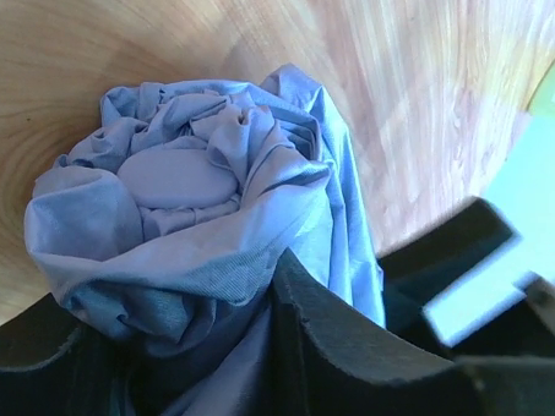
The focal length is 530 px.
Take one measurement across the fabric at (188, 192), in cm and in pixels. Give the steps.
True span ≈ 6.8 cm
Opposite edges: (142, 85), (265, 370)
Span in the image = √((265 - 142)² + (370 - 85)²) = 310 px
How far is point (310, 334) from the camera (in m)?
0.08
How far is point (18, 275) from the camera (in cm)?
13.3
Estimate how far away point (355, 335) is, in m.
0.08
